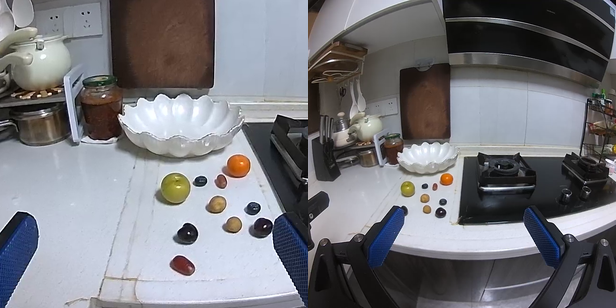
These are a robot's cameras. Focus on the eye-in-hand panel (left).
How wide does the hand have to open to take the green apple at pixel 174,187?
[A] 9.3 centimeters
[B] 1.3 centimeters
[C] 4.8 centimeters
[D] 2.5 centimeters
[C]

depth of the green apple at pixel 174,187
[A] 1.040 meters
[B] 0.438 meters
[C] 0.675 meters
[B]

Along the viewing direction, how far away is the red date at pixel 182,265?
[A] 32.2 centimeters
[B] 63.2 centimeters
[A]

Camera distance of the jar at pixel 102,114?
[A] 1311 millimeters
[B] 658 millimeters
[B]

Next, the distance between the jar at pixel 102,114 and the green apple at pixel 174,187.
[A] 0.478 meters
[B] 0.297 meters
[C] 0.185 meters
[B]

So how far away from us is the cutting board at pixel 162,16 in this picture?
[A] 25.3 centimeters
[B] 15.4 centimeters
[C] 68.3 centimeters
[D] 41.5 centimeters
[C]

